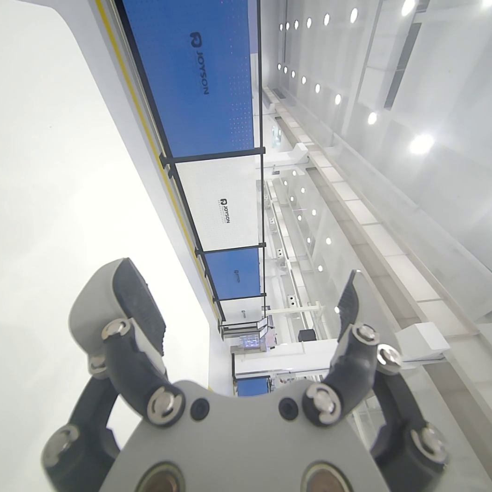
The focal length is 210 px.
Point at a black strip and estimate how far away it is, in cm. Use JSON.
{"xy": [172, 159], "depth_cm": 168.9}
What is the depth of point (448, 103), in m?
2.580
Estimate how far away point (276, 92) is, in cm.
677.3
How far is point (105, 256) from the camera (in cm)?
27.5
